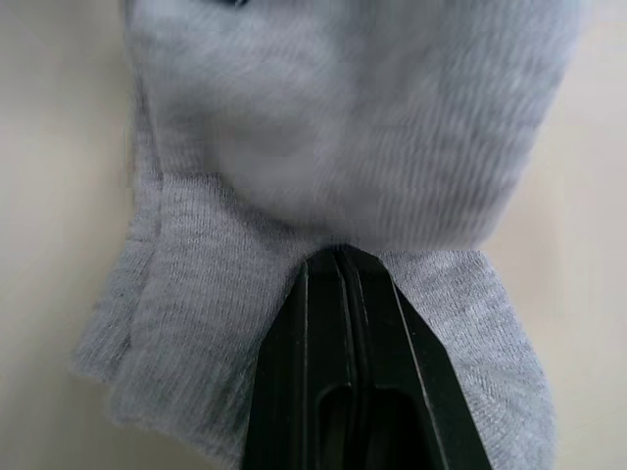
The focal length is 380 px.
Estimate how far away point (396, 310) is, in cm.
6.8
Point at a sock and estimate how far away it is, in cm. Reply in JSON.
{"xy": [99, 352], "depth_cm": 7.6}
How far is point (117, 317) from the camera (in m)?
0.079
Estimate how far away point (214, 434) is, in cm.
6.6
